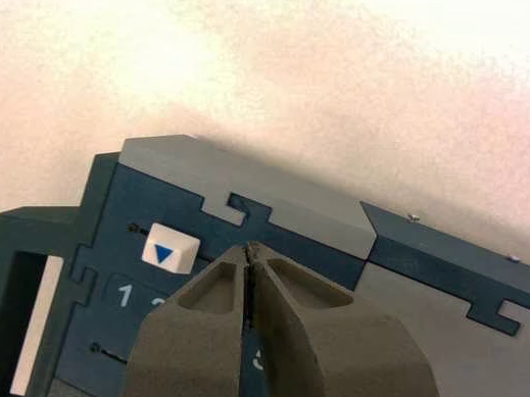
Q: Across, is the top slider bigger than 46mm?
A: No.
